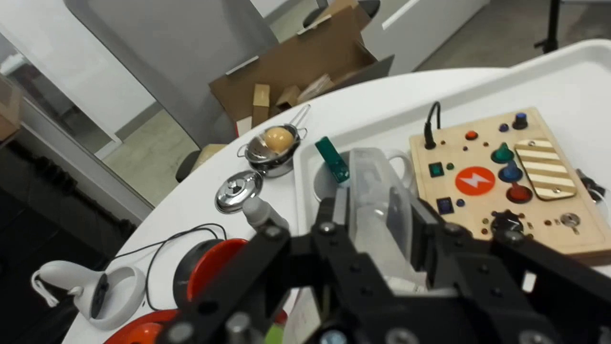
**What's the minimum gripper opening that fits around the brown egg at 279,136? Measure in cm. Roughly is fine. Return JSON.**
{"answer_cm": 5}

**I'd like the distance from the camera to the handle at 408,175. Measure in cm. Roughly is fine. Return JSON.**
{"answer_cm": 47}

